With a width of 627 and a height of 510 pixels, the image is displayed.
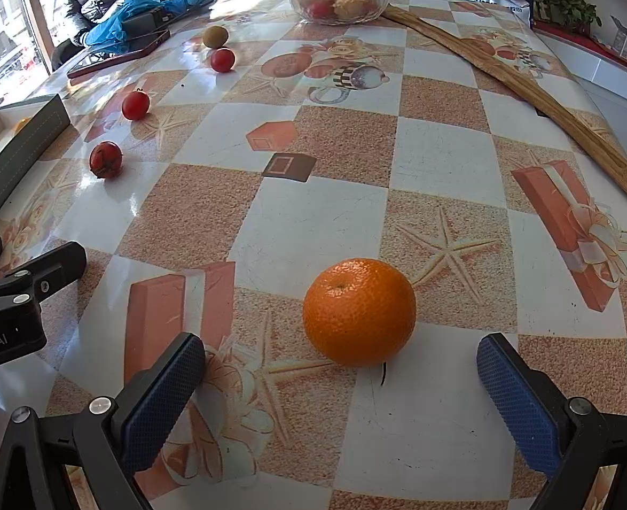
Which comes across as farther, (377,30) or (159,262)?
(377,30)

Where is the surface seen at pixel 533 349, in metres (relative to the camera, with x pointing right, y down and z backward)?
(0.085, 0.038, -0.104)

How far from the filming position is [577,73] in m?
1.166

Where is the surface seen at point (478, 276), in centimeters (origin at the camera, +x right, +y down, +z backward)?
(6.8, 0.9, -12.5)

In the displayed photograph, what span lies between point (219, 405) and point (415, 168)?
14.2 cm

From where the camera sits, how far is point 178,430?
10.0 centimetres

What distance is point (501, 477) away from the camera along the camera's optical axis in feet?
0.263

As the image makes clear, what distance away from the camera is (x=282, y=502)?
0.085m

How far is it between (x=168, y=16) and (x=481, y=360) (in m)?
0.543

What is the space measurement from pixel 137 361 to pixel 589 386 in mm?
183

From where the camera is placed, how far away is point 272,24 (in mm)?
315

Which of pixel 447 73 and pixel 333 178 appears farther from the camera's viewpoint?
pixel 447 73

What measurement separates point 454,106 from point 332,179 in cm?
11.3

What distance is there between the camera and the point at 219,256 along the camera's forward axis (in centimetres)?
14.0

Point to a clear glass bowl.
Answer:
(339,1)

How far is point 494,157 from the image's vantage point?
0.164m

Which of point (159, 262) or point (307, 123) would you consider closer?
point (159, 262)

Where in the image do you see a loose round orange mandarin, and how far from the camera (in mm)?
(359, 311), 91 mm

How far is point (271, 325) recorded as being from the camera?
4.75 inches

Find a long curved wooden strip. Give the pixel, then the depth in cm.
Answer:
(550, 111), 17.7 cm
